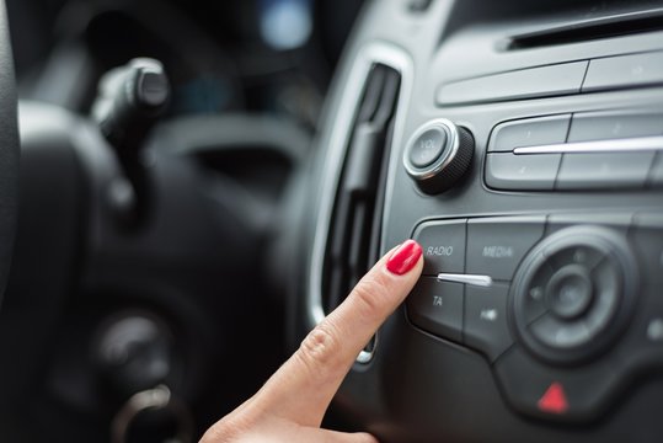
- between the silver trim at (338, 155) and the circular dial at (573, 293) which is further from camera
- The silver trim.
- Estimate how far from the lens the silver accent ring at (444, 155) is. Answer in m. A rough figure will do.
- 0.48 metres.
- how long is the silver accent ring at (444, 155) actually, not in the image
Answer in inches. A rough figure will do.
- 1 inch.
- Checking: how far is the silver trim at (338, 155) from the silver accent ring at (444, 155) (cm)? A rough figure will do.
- 9 centimetres.
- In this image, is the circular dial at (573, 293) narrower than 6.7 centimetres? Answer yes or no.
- Yes.
